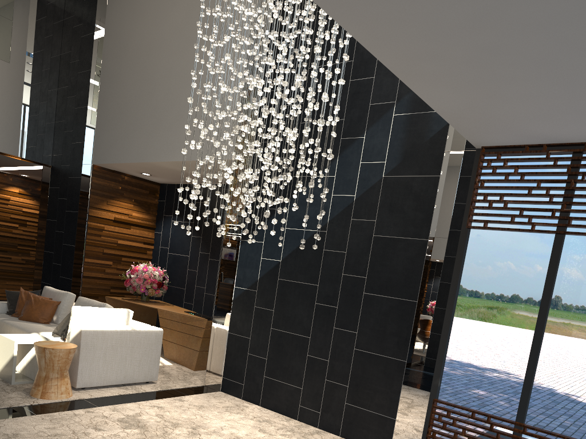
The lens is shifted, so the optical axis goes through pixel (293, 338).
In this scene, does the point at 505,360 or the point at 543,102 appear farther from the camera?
the point at 505,360

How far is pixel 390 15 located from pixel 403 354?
2.87 metres

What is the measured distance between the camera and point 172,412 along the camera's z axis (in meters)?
4.95

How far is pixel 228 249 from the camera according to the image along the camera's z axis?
596cm

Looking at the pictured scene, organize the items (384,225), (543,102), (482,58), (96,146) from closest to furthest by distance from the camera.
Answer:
(482,58) → (543,102) → (384,225) → (96,146)

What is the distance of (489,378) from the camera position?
4.09 metres

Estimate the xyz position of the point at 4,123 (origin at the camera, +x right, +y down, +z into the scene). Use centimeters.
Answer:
(-466, -347, 798)

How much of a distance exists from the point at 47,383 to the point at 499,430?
4145mm

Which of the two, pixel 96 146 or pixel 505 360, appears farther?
pixel 96 146

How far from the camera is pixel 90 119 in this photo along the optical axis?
7.85 metres

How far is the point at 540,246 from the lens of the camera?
12.6ft

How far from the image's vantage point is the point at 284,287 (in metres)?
5.43

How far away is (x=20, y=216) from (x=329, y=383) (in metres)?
9.48

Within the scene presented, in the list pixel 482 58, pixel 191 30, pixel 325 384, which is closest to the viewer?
pixel 482 58

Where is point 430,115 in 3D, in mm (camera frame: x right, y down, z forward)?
(1222, -1980, 4382)

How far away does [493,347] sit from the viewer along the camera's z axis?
406 cm

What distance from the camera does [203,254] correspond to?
815cm

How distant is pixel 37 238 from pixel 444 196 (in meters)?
7.63

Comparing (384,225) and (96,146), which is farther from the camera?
(96,146)

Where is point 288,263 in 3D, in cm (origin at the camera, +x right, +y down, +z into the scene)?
(-5, -81, 540)

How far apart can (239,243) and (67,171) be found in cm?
436

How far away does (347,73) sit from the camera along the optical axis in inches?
193

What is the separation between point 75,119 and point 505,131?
23.6 feet
